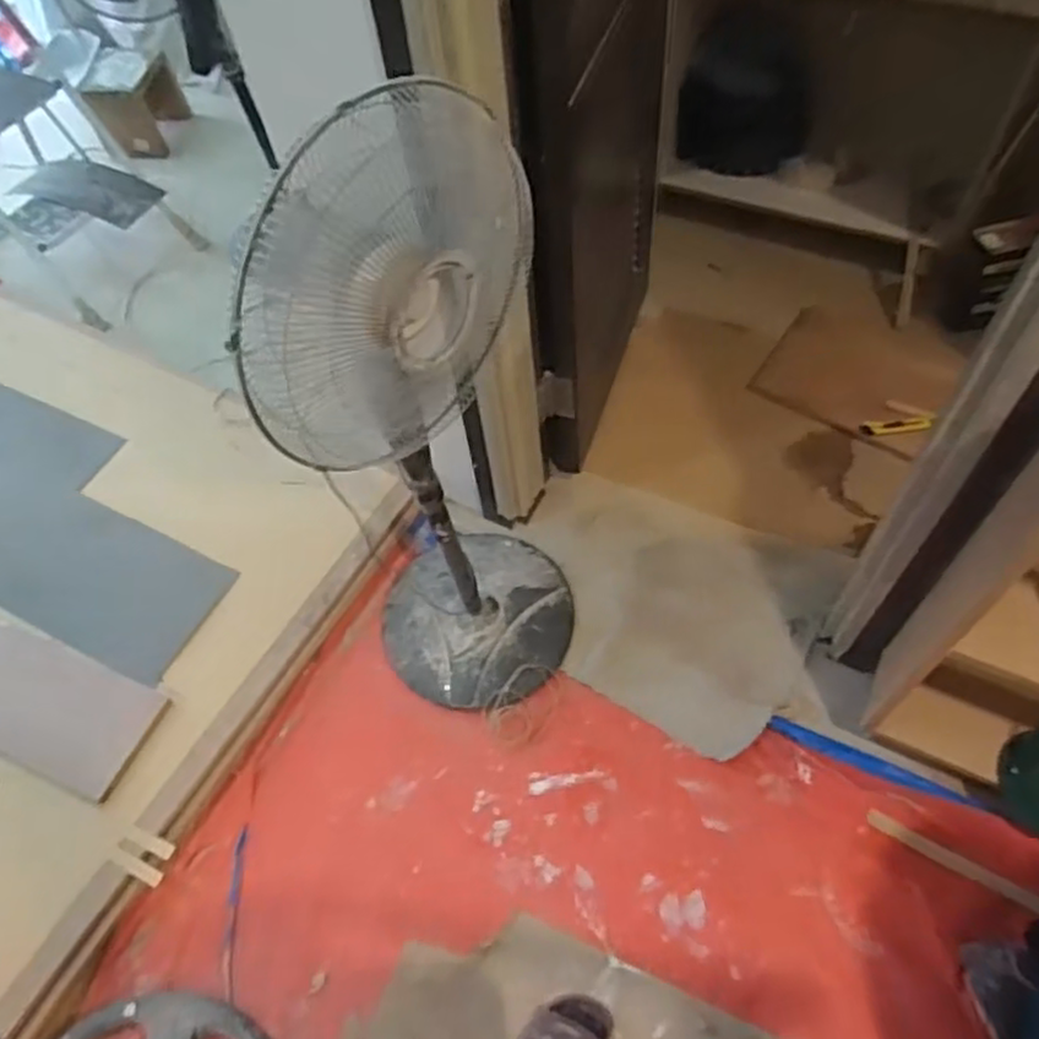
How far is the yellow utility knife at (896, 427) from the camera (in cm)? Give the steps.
Opposite edges: (859, 430), (933, 423)
True size across the line of sight ≈ 15.7 cm
Size in the image = √((933 − 859)² + (430 − 423)²) = 74 px
Focal length ≈ 800 px
Depth = focal length × true size / size in the image = 800 × 15.7 / 74 = 169.7 cm
